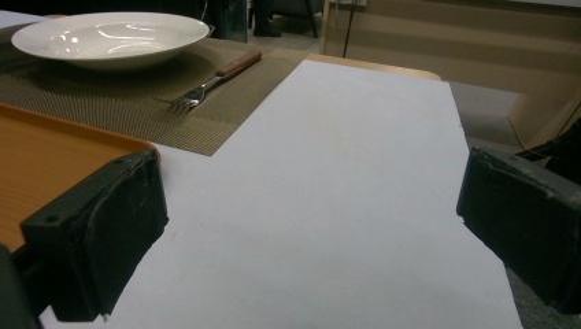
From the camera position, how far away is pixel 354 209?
19.3 cm

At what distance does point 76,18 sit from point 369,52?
1.28 metres

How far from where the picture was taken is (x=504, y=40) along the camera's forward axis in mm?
1265

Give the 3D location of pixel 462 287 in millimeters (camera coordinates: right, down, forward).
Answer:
(88, 63, 151)

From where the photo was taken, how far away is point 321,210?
190mm

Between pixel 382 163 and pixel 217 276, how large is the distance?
150 millimetres

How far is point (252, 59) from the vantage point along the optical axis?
0.40 metres

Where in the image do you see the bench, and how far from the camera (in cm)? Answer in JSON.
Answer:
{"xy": [329, 178], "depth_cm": 21.6}

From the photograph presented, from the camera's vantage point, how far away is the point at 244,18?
1957 millimetres

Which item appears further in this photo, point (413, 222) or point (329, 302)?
point (413, 222)

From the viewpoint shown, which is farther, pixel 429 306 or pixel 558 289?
pixel 429 306

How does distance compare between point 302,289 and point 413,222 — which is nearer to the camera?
point 302,289

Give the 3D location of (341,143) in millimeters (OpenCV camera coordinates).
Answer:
(44, -18, 256)

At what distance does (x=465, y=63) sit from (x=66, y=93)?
1.52 meters

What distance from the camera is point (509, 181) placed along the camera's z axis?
0.07 m

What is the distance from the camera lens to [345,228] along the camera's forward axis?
0.18 metres

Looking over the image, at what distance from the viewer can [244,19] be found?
6.431ft

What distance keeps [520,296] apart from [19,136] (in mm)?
351
